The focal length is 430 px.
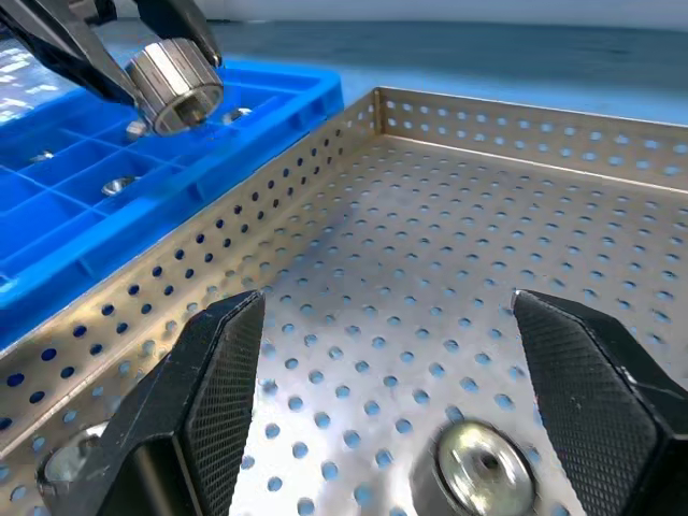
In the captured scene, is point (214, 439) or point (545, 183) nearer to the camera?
point (214, 439)

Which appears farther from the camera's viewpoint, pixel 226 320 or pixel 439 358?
pixel 439 358

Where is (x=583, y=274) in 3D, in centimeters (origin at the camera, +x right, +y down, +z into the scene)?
(13.2, 0.9, 22.2)

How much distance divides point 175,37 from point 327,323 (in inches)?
6.01

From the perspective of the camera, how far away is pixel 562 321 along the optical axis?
8.0 cm

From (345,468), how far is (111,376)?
0.418 feet

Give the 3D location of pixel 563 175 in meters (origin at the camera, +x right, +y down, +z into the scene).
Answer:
(0.156, -0.057, 0.285)

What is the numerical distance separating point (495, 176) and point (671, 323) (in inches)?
5.50

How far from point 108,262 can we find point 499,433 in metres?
0.189

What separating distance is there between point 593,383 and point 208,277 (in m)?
0.215

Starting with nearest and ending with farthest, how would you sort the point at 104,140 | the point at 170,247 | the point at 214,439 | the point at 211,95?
1. the point at 214,439
2. the point at 211,95
3. the point at 170,247
4. the point at 104,140

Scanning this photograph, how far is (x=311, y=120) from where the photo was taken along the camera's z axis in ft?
0.984

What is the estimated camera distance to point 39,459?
18.1 centimetres

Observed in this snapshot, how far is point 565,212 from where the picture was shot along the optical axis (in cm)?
25.8

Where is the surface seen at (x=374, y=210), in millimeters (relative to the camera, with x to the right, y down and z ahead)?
(26, -32, 283)

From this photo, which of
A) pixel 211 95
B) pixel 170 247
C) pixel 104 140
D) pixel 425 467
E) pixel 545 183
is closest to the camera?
pixel 425 467

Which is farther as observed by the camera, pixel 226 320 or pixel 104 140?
pixel 104 140

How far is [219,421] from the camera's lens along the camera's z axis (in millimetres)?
67

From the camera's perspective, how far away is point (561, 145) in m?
0.284

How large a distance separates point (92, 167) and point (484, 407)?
0.973 ft

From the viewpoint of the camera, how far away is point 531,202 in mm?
268

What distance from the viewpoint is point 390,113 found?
1.139 ft

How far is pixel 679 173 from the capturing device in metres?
0.254
